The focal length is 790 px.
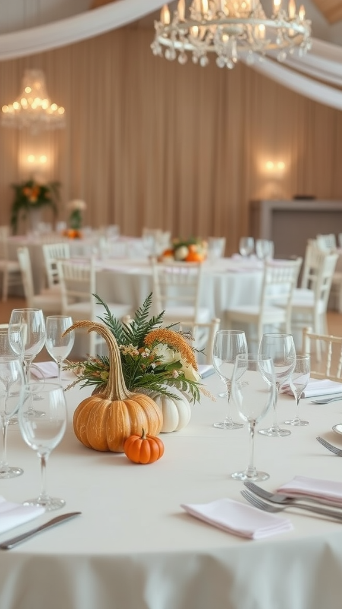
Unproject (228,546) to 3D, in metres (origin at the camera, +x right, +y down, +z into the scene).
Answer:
(0.10, 0.43, 1.41)

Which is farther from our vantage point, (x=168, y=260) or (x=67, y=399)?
(x=168, y=260)

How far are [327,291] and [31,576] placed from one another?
610 cm

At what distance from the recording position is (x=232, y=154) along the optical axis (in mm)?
14031

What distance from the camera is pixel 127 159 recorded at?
1397 cm

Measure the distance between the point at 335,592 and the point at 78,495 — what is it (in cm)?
54

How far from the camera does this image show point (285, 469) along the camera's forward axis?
5.99 ft

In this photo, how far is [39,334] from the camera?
2.35 metres

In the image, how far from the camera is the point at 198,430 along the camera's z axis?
213 cm

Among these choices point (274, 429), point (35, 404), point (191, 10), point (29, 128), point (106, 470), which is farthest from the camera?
point (29, 128)

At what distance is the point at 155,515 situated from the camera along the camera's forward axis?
5.04ft

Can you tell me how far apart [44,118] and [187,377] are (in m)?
10.2

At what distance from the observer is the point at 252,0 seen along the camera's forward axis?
5949mm

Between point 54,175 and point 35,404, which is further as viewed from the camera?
point 54,175

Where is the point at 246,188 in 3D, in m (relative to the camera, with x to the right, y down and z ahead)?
(1.35, -2.06, 14.14)

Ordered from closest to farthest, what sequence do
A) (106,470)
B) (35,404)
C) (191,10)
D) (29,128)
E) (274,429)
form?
(35,404) → (106,470) → (274,429) → (191,10) → (29,128)

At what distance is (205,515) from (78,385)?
3.82 ft

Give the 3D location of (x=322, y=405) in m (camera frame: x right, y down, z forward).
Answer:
(0.46, 0.31, 2.44)

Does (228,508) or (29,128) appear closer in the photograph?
(228,508)

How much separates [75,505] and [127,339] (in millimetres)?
635

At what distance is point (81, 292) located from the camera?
20.9 ft

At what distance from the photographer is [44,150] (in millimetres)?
13742

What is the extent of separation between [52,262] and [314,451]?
5.64m
